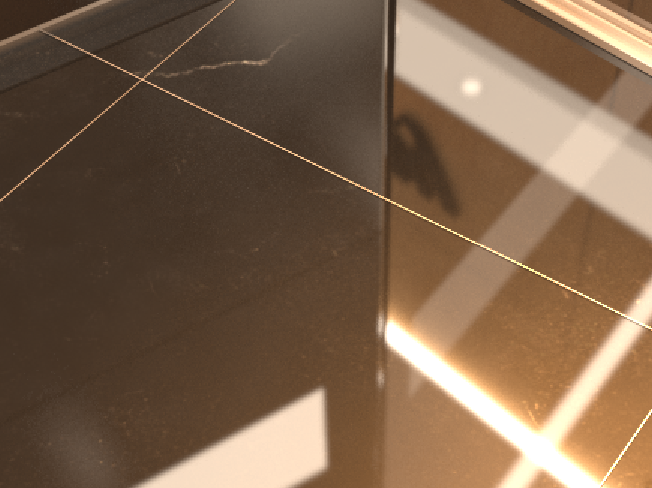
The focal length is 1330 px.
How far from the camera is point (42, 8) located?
2.25 m

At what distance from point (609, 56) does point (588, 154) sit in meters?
0.24

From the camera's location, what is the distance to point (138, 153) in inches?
83.9

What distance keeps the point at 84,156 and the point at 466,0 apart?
0.74 metres

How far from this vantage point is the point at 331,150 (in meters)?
2.13

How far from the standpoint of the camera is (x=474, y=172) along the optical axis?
2.09 meters

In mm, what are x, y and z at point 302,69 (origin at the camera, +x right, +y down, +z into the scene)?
(-42, -296, 2257)

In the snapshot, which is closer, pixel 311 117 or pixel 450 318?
pixel 450 318

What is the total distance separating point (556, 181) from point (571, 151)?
70 mm

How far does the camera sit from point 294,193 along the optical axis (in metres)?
2.06

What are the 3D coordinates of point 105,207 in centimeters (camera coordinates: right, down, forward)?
(-34, -6, 205)

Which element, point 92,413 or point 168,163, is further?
point 168,163

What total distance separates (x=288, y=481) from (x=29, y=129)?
806 millimetres

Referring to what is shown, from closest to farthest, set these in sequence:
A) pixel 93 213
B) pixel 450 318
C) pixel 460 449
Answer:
pixel 460 449
pixel 450 318
pixel 93 213

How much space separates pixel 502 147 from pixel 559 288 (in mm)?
294

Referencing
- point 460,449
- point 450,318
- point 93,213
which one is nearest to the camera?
point 460,449

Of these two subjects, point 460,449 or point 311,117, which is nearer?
point 460,449

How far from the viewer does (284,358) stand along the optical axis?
185 centimetres

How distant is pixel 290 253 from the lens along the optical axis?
1982 mm

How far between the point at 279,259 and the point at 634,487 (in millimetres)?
602

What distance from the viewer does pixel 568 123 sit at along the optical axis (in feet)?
7.07

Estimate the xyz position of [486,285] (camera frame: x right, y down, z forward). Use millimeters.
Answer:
(230, 59, 1935)

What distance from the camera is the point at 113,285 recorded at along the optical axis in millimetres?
1948
